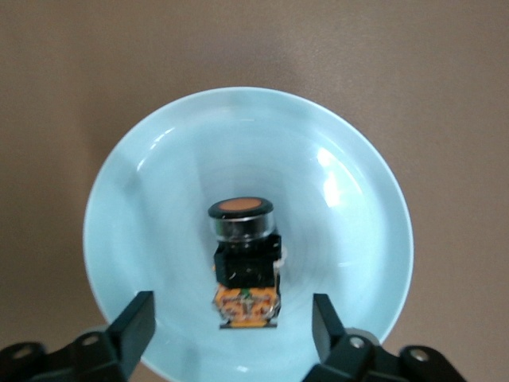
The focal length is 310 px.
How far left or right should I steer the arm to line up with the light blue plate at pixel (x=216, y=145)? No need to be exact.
Roughly 1 cm to the left.

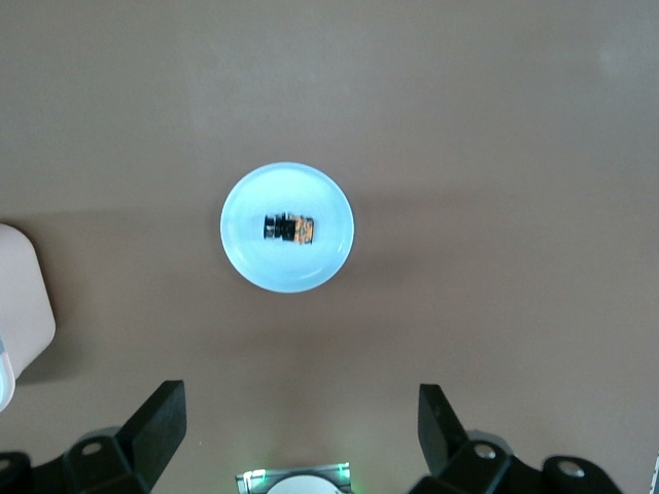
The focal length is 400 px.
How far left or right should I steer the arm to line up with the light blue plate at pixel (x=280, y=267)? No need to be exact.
Roughly 6 cm to the left.

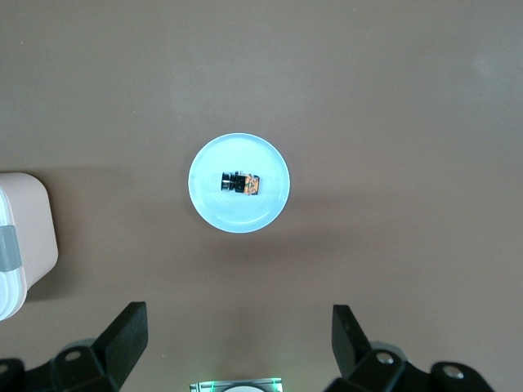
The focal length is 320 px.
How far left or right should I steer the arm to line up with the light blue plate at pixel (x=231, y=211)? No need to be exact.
Roughly 5 cm to the left.

